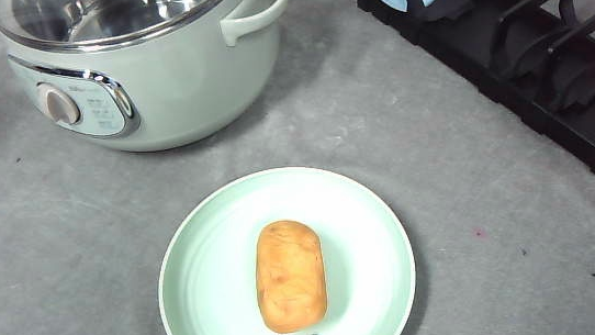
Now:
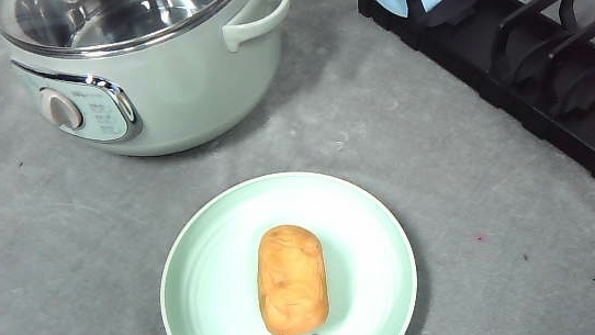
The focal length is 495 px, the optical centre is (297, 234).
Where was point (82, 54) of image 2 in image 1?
[80, 48]
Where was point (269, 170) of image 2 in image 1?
[268, 166]
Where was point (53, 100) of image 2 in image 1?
[50, 95]
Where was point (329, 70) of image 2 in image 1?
[328, 65]
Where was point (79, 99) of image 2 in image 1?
[76, 94]
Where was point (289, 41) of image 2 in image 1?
[287, 35]
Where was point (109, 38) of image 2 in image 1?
[106, 33]
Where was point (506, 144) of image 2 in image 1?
[505, 139]
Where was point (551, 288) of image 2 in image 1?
[550, 283]
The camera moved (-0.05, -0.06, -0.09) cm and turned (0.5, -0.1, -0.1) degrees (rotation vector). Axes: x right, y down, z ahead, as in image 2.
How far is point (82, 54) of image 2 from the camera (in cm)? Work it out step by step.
Same point in image 1: (80, 48)
Lens distortion: small
With the camera's turn undone = (80, 48) rotated by (-0.5, 0.1, 0.1) degrees = (82, 53)
Disparity in y = 53 - 54 = -1 px, too small to triangulate
Depth: about 37.9 cm
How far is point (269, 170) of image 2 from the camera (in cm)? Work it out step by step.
Same point in image 1: (268, 166)
Lens distortion: small
With the camera's turn undone = (268, 166) rotated by (-0.5, 0.1, 0.1) degrees = (269, 170)
Disparity in x = 269 - 269 = 0 px, too small to triangulate
Depth: about 47.3 cm
